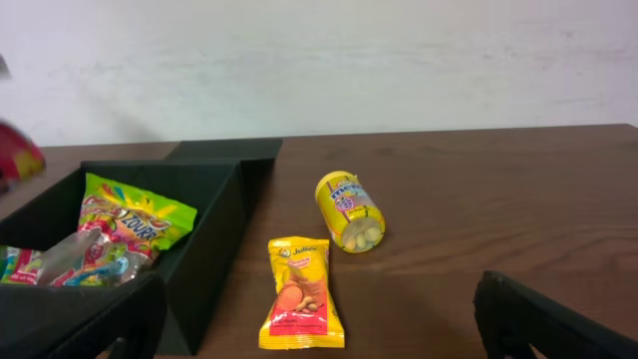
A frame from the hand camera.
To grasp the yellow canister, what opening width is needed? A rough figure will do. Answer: 51 mm
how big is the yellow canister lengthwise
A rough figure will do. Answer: 95 mm
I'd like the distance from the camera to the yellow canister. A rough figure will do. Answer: 311 mm
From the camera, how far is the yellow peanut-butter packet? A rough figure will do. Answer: 249 mm
